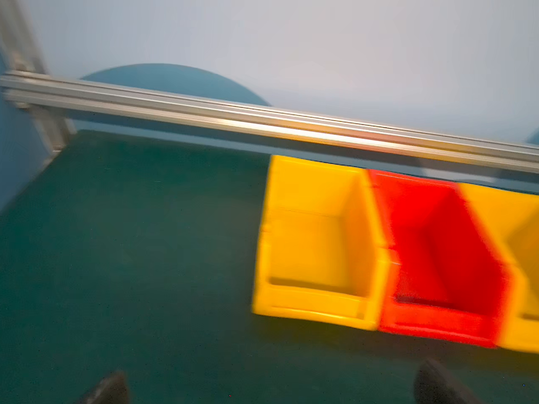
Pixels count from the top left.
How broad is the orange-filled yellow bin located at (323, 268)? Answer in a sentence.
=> The width across the orange-filled yellow bin located at (323, 268) works out to 123 mm.
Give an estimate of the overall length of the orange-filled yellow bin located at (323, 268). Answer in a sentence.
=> The true length of the orange-filled yellow bin located at (323, 268), not its pixel size, is 181 mm.
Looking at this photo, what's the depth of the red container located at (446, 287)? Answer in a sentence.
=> Along the camera's viewing axis, the red container located at (446, 287) is 329 mm out.
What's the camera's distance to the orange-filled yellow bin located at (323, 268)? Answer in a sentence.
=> The z-distance from the camera to the orange-filled yellow bin located at (323, 268) is 341 mm.
